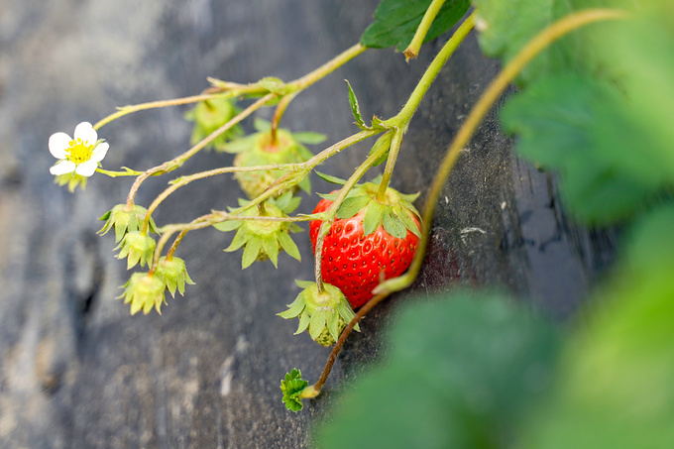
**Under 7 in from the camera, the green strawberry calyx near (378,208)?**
No

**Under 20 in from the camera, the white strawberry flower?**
Yes

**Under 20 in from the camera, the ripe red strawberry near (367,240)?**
Yes

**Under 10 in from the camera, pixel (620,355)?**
Yes

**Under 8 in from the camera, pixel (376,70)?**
No

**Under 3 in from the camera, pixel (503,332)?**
No

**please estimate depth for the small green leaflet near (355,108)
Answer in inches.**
8.5 in

